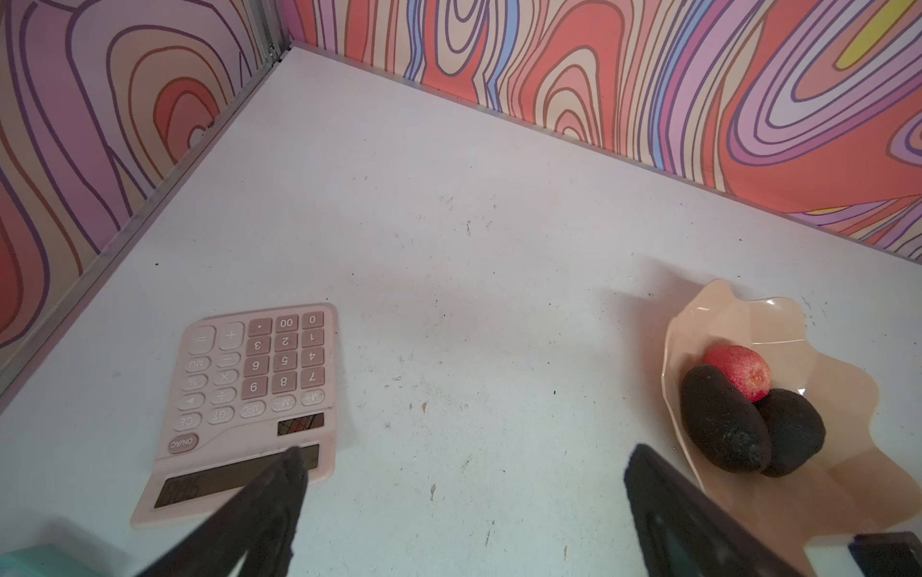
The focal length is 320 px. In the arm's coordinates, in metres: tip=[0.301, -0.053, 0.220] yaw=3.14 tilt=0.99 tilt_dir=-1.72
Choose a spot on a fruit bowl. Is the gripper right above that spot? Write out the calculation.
Fruit bowl: at (821, 509)
Spot straight below the gripper: (405, 475)
Error right in the image: about 0.387 m
Error up in the image: about -0.030 m
Image right, in the arm's axes = (cos(yaw), sin(yaw)) = (cos(3.14), sin(3.14)) = (-1.000, 0.002)
Image up, in the arm's axes = (-sin(yaw), cos(yaw)) = (-0.002, -1.000)
Move = error right * image right + error up * image up = 0.387 * (-1.000, 0.002) + (-0.030) * (-0.002, -1.000) = (-0.387, 0.031) m
Target = tip + move = (0.301, -0.053) + (-0.387, 0.031) = (-0.086, -0.022) m
Distance to move = sqrt((-0.387)^2 + 0.031^2) = 0.388 m
Lined up (within 0.02 m)? 0.388 >= 0.02, so no
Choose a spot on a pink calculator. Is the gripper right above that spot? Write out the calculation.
Pink calculator: at (251, 405)
Spot straight below the gripper: (405, 475)
Error right in the image: about -0.124 m
Error up in the image: about 0.046 m
Image right, in the arm's axes = (cos(yaw), sin(yaw)) = (cos(3.14), sin(3.14)) = (-1.000, 0.002)
Image up, in the arm's axes = (-sin(yaw), cos(yaw)) = (-0.002, -1.000)
Move = error right * image right + error up * image up = -0.124 * (-1.000, 0.002) + 0.046 * (-0.002, -1.000) = (0.124, -0.046) m
Target = tip + move = (0.301, -0.053) + (0.124, -0.046) = (0.425, -0.099) m
Distance to move = sqrt(0.124^2 + (-0.046)^2) = 0.132 m
Lined up (within 0.02 m)? 0.132 >= 0.02, so no
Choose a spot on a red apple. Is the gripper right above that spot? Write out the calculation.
Red apple: at (741, 363)
Spot straight below the gripper: (405, 475)
Error right in the image: about 0.328 m
Error up in the image: about 0.091 m
Image right, in the arm's axes = (cos(yaw), sin(yaw)) = (cos(3.14), sin(3.14)) = (-1.000, 0.002)
Image up, in the arm's axes = (-sin(yaw), cos(yaw)) = (-0.002, -1.000)
Move = error right * image right + error up * image up = 0.328 * (-1.000, 0.002) + 0.091 * (-0.002, -1.000) = (-0.328, -0.090) m
Target = tip + move = (0.301, -0.053) + (-0.328, -0.090) = (-0.027, -0.143) m
Distance to move = sqrt((-0.328)^2 + (-0.090)^2) = 0.340 m
Lined up (within 0.02 m)? 0.340 >= 0.02, so no
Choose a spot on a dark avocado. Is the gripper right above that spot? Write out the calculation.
Dark avocado: at (725, 425)
Spot straight below the gripper: (405, 475)
Error right in the image: about 0.276 m
Error up in the image: about 0.033 m
Image right, in the arm's axes = (cos(yaw), sin(yaw)) = (cos(3.14), sin(3.14)) = (-1.000, 0.002)
Image up, in the arm's axes = (-sin(yaw), cos(yaw)) = (-0.002, -1.000)
Move = error right * image right + error up * image up = 0.276 * (-1.000, 0.002) + 0.033 * (-0.002, -1.000) = (-0.276, -0.032) m
Target = tip + move = (0.301, -0.053) + (-0.276, -0.032) = (0.025, -0.085) m
Distance to move = sqrt((-0.276)^2 + (-0.032)^2) = 0.278 m
Lined up (within 0.02 m)? 0.278 >= 0.02, so no
